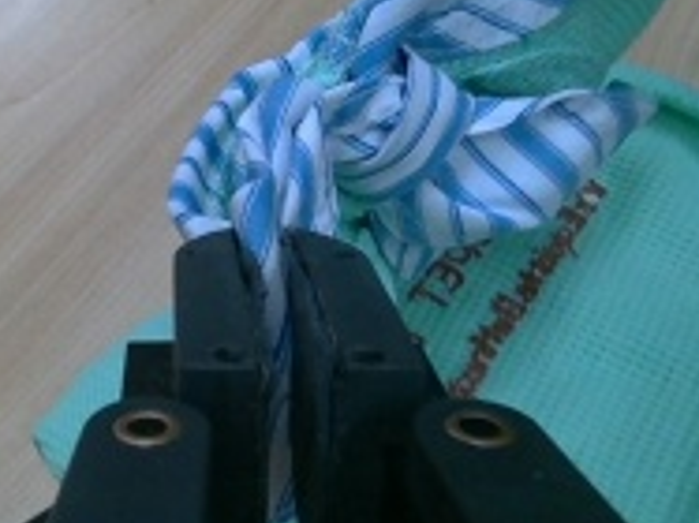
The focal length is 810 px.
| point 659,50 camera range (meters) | 0.254 |
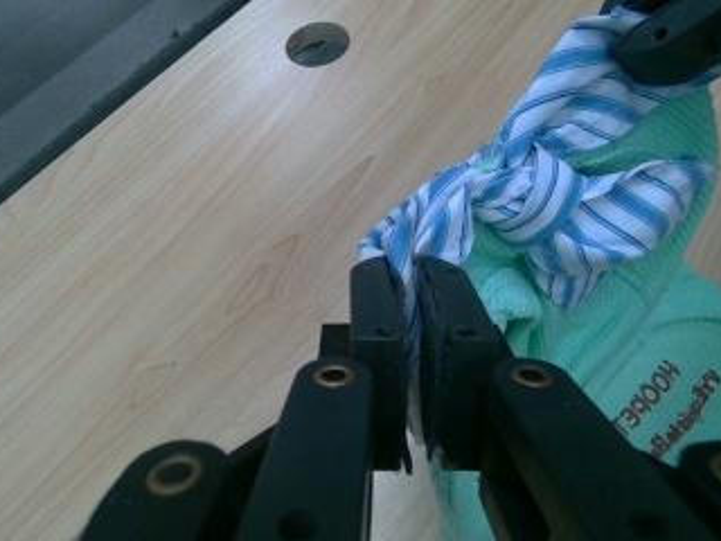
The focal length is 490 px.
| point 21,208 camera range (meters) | 0.323 |
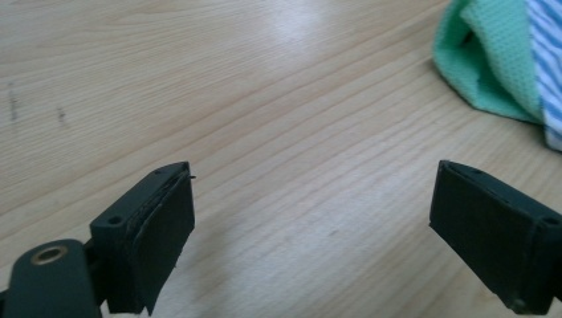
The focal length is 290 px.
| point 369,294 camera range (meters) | 0.107 |
